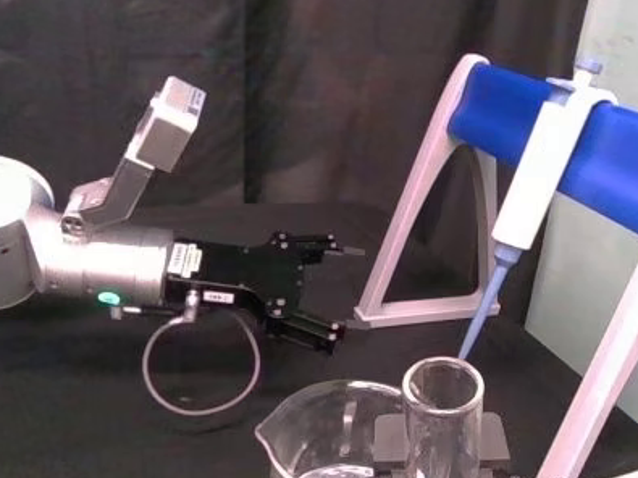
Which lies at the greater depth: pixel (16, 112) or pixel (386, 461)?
pixel (16, 112)

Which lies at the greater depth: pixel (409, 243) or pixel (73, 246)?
pixel (409, 243)

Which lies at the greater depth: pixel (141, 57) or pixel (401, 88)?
pixel (401, 88)

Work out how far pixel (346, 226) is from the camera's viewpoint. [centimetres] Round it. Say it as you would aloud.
eighty-nine centimetres

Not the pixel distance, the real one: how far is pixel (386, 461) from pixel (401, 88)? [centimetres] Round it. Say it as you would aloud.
eighty-four centimetres

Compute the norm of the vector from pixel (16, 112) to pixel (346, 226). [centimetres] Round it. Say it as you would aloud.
forty-three centimetres

